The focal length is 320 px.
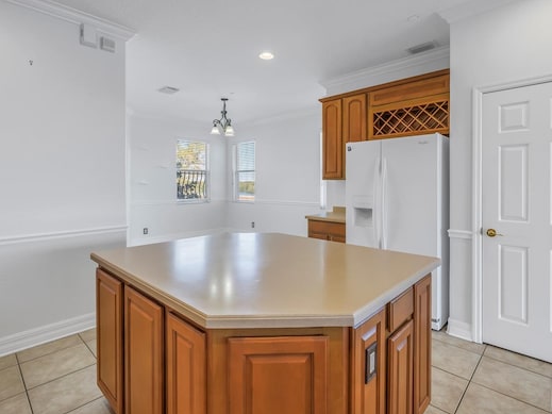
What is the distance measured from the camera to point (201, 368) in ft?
3.37

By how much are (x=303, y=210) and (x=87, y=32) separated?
14.1 ft

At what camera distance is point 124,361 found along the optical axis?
1525 mm

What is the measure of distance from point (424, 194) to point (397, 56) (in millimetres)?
1609

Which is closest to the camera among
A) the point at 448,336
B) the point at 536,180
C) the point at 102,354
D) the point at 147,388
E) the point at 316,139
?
the point at 147,388

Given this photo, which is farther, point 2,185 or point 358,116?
point 358,116

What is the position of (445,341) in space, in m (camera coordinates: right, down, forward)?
(1.38, 1.08, 2.59)

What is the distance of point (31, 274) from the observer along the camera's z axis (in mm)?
2612

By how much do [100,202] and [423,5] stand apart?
10.3 ft

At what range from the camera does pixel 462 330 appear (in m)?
2.63

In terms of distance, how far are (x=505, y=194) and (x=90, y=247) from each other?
11.3 feet

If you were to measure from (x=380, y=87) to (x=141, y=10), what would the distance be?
240cm

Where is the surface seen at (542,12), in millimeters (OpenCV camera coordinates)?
(1865, -1359, 2151)

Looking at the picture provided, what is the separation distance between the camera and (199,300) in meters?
1.07

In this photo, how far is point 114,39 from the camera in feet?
9.54

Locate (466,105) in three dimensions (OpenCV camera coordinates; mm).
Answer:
(1542, -818, 2534)

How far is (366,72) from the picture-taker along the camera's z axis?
3.79 m

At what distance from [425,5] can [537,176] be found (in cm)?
153

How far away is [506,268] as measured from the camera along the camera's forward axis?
7.85ft

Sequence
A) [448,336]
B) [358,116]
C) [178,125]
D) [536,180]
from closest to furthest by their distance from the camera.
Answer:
[536,180]
[448,336]
[358,116]
[178,125]

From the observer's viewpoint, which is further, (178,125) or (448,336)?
(178,125)

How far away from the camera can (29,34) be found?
8.20ft

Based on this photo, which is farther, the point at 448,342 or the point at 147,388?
the point at 448,342
